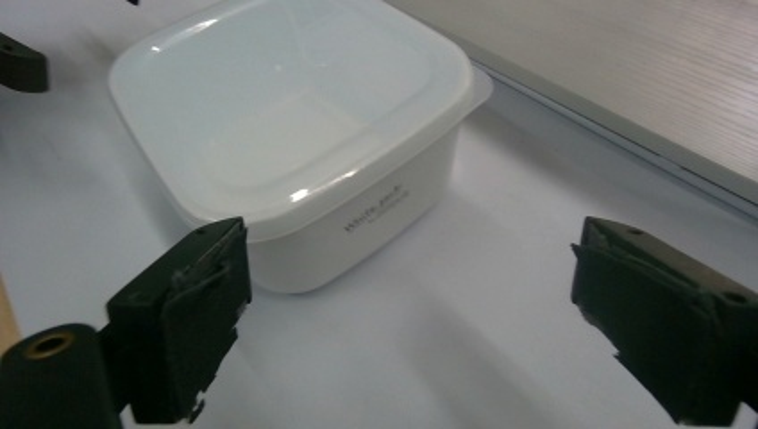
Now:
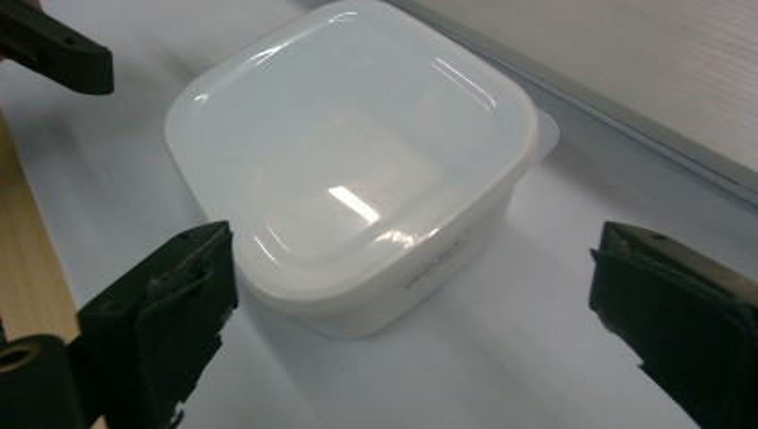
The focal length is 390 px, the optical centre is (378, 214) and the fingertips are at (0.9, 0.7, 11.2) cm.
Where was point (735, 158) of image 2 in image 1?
[655, 130]
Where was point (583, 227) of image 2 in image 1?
[527, 198]
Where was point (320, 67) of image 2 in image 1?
[266, 30]
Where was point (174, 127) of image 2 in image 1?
[121, 78]
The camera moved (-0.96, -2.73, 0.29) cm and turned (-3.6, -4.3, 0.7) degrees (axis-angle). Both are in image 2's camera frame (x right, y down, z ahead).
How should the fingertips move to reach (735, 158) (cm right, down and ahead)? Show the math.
Match in image 1: (655, 130)
Lens distortion: small
Corrected for the turn = (655, 130) rotated by (3.6, 4.3, -0.7) degrees = (706, 94)
Disparity in y = 94 - 158 = -64 px
Pixels from centre = 94 - 214 = -120 px
Depth = (focal length * move down - pixels from centre * move ahead) / disparity = (390 * (-2.73) - (-120) * 0.29) / (-64) = (-1064.7 - (-34.8)) / (-64) = -1029.9 / (-64) = 16.1 cm
Right of the camera ~ 14.9 cm
Down from the camera ~ -2.3 cm
Offset = (right, down, depth) - fingertips = (14.9, -2.3, 16.1) - (0.9, 0.7, 11.2) = (14.0, -3.0, 4.9) cm
Between the fingers? no
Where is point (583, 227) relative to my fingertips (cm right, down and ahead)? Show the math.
Match in image 1: (527, 198)
Lens distortion: small
Corrected for the turn = (527, 198) rotated by (3.6, 4.3, -0.7) degrees = (562, 170)
Disparity in y = 170 - 227 = -57 px
Pixels from centre = 170 - 214 = -44 px
Depth = (focal length * move down - pixels from centre * move ahead) / disparity = (390 * (-2.73) - (-44) * 0.29) / (-57) = (-1064.7 - (-12.76)) / (-57) = -1051.94 / (-57) = 18.5 cm
Right of the camera ~ 9.9 cm
Down from the camera ~ 0.7 cm
Offset = (right, down, depth) - fingertips = (9.9, 0.7, 18.5) - (0.9, 0.7, 11.2) = (9.0, 0.0, 7.3) cm
Between the fingers? no
